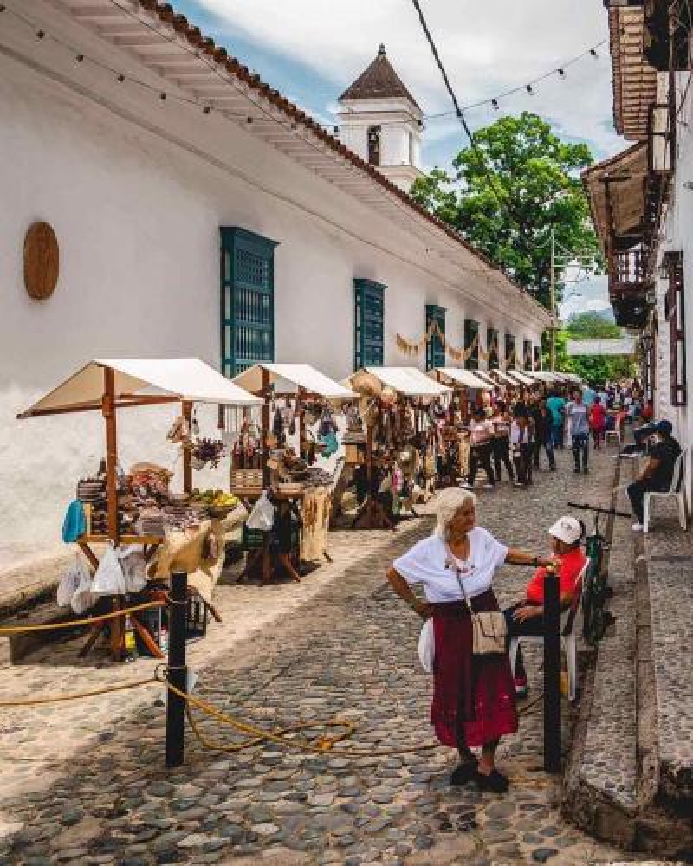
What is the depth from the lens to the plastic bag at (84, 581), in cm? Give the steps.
Opposite edges: (85, 557), (76, 614)
True span across the line of sight ≈ 38.6 cm
Span in pixels = sqrt((85 - 76)^2 + (614 - 557)^2) = 58 px
Focal length ≈ 1020 px
Depth = focal length * true span / span in pixels = 1020 * 38.6 / 58 = 678.8 cm
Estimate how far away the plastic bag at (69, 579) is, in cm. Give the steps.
Opposite edges: (77, 554), (74, 611)
True span across the line of sight ≈ 38.2 cm
Span in pixels = sqrt((77 - 74)^2 + (611 - 554)^2) = 57 px
Depth = focal length * true span / span in pixels = 1020 * 38.2 / 57 = 683.6 cm
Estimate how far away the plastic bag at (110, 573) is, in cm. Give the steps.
Opposite edges: (109, 545), (109, 596)
True span across the line of sight ≈ 33.7 cm
Span in pixels = 596 - 545 = 51 px
Depth = focal length * true span / span in pixels = 1020 * 33.7 / 51 = 674.0 cm
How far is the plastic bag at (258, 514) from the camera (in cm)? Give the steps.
Opposite edges: (266, 491), (251, 529)
True span across the line of sight ≈ 37.4 cm
Span in pixels = sqrt((266 - 251)^2 + (529 - 491)^2) = 41 px
Depth = focal length * true span / span in pixels = 1020 * 37.4 / 41 = 930.4 cm
